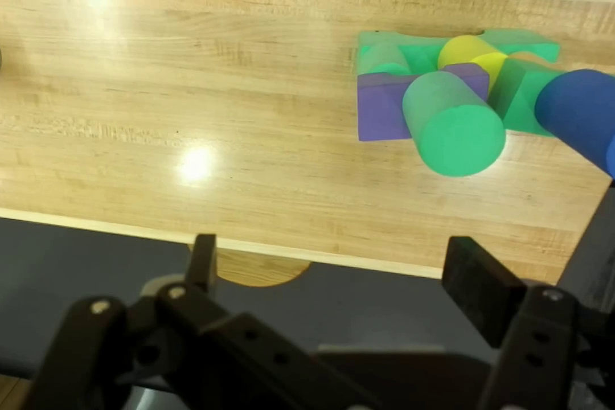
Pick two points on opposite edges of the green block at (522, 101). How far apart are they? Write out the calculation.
Actual size ~ 4.2 cm
Opposite edges: (517, 130), (530, 61)
Size in the image = sqrt((530 - 517)**2 + (130 - 61)**2) = 70 px
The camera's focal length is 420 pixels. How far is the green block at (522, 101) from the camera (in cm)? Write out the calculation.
Depth = focal length * actual size / size in the image = 420 * 4.2 / 70 = 25.2 cm
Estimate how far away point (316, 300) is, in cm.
202.7
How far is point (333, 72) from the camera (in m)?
0.445
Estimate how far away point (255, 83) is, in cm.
46.6
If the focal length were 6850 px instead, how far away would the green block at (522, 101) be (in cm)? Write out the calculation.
Depth = focal length * actual size / size in the image = 6850 * 4.2 / 70 = 411.0 cm
